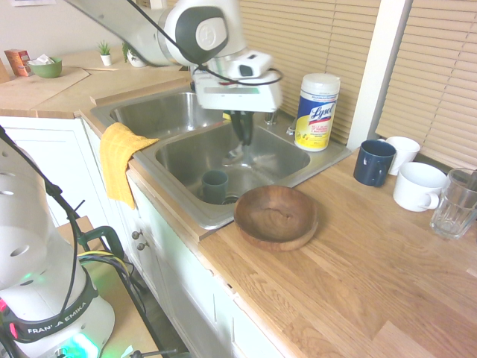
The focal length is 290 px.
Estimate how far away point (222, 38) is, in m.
0.507
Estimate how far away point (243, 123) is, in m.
0.679
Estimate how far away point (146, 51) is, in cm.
53.0
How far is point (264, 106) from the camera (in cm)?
61.0
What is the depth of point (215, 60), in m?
0.571
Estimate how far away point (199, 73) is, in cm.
66.4
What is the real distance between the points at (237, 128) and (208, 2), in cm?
27.5
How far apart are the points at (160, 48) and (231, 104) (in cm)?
19.8
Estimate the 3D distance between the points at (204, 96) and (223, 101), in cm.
5.1
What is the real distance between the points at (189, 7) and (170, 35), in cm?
5.3
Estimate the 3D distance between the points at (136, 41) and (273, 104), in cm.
28.0
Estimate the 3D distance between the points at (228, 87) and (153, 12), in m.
0.198
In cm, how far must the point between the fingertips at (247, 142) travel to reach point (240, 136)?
2.5
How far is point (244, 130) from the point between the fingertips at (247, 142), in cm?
4.3
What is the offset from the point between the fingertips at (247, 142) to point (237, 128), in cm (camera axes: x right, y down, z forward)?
-2.4, -2.9, -2.7
